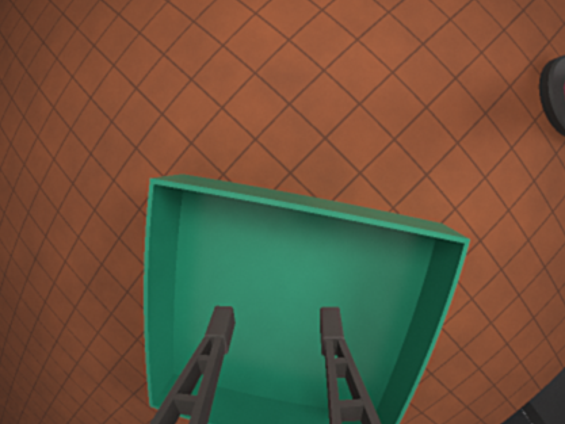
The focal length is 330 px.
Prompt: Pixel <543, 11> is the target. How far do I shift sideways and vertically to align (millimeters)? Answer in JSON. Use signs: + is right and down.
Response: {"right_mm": 275, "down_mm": -213}

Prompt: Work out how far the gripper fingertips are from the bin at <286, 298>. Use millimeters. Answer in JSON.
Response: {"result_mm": 177}

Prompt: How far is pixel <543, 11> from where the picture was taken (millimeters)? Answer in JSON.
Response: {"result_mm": 225}

